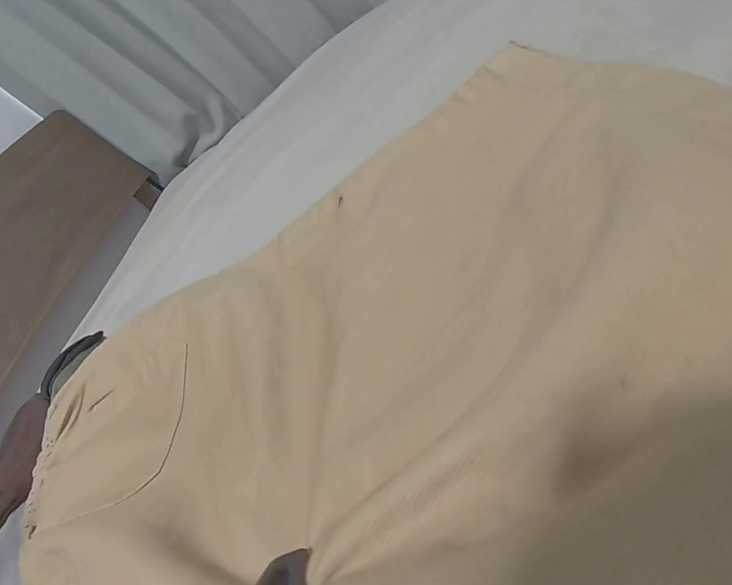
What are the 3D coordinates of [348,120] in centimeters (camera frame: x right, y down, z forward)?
(-1.4, -16.1, 38.0)

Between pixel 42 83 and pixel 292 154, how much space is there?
116.9 centimetres

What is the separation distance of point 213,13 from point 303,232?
1.077m

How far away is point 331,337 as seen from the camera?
157mm

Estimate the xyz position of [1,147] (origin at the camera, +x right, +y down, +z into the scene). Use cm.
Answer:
(-107.9, -47.7, 95.1)

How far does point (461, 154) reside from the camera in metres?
0.181

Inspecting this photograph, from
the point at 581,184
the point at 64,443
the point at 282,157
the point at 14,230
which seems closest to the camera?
the point at 581,184

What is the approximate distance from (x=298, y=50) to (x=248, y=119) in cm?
23.0

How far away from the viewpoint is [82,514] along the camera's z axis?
0.164m

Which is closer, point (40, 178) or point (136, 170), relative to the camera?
point (40, 178)

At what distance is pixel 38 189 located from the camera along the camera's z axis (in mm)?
946

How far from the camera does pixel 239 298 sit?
8.44 inches

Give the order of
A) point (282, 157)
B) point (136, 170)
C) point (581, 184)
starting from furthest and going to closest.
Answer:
point (136, 170) > point (282, 157) > point (581, 184)

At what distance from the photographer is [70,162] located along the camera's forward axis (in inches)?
41.67

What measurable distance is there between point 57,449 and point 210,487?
0.181m

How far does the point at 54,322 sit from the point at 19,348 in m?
0.114

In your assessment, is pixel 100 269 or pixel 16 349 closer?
pixel 16 349

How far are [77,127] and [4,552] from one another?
1.303 metres

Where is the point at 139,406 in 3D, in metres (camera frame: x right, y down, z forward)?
(-0.130, 0.064, 0.212)

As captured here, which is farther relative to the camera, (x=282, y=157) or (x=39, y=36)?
(x=39, y=36)

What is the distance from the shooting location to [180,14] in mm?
946

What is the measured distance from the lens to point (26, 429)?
40.2 centimetres

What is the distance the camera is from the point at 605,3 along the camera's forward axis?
0.696ft
